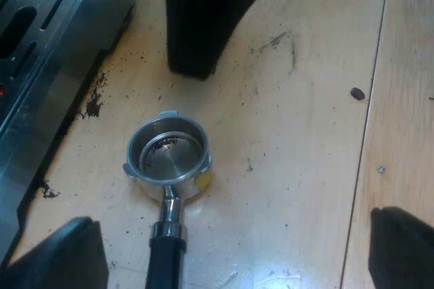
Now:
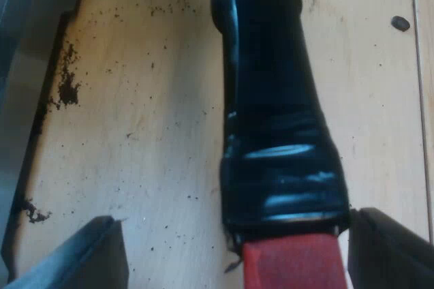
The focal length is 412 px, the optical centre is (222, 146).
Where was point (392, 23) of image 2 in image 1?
[351, 92]
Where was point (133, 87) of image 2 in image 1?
[142, 111]
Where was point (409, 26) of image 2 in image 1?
[364, 97]
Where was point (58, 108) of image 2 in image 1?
[83, 118]
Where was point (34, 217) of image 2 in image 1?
[47, 194]
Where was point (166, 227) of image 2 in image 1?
[142, 218]
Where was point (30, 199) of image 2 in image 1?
[47, 180]
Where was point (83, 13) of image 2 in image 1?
[117, 52]
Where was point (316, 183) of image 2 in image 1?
moved
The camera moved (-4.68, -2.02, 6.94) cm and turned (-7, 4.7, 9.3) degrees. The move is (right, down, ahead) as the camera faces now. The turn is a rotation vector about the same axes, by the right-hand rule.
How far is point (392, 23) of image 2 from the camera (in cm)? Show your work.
Match in image 1: (351, 92)
Lens distortion: small
Without the rotation = (351, 92) rotated by (7, -4.7, -9.3) degrees = (303, 24)
Disparity in x = 303 - 392 = -89 px
Pixels from centre = 303 - 222 = 81 px
Depth = (focal length * move right - pixels from centre * move ahead) / disparity = (412 * (-4.68) - 81 * 6.94) / (-89) = (-1928.16 - 562.14) / (-89) = -2490.3 / (-89) = 28.0 cm
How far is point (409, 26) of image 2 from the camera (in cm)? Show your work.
Match in image 1: (364, 97)
Lens distortion: small
Without the rotation = (364, 97) rotated by (7, -4.7, -9.3) degrees = (317, 27)
Disparity in x = 317 - 409 = -92 px
Pixels from centre = 317 - 222 = 95 px
Depth = (focal length * move right - pixels from centre * move ahead) / disparity = (412 * (-4.68) - 95 * 6.94) / (-92) = (-1928.16 - 659.3) / (-92) = -2587.46 / (-92) = 28.1 cm
